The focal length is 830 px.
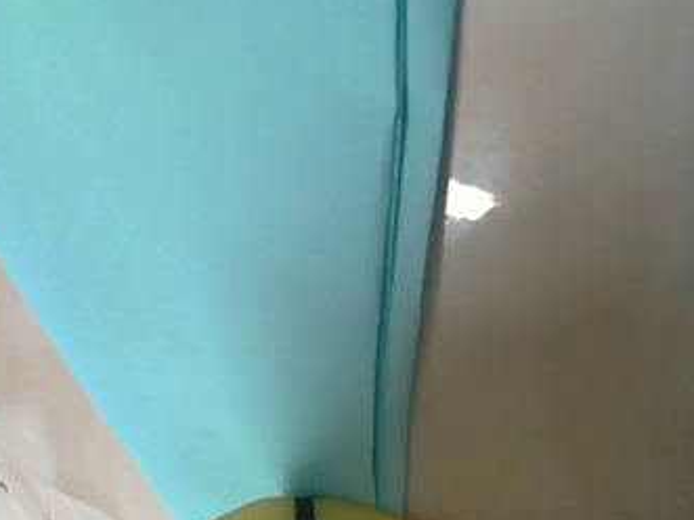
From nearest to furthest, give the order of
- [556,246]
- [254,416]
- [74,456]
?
[556,246], [254,416], [74,456]

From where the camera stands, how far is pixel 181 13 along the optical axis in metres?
0.07

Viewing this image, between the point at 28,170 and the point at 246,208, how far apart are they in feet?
0.11

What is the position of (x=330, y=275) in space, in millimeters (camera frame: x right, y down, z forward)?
(-2, 1, 78)

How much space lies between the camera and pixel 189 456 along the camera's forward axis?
10.2cm

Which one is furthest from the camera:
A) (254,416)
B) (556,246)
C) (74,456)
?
(74,456)

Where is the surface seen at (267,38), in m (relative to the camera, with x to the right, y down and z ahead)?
(-0.007, -0.019, 0.071)

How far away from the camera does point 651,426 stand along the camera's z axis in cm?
6.7

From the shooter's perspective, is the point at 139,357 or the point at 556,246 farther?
the point at 139,357

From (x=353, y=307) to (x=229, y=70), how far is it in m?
0.03

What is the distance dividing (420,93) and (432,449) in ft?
0.12

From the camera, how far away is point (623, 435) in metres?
0.07

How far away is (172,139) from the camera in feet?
0.27

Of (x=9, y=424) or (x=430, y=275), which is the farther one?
(x=9, y=424)

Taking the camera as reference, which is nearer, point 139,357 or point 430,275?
point 430,275

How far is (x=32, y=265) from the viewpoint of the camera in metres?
0.10

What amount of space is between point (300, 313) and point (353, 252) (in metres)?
0.01

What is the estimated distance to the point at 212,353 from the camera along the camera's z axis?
91mm

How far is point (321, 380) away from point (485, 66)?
37 millimetres

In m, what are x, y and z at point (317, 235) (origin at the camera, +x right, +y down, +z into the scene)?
(-0.003, -0.002, 0.077)

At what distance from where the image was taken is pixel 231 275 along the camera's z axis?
0.278ft

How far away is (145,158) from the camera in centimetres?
8.5

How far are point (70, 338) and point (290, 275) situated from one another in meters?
0.04
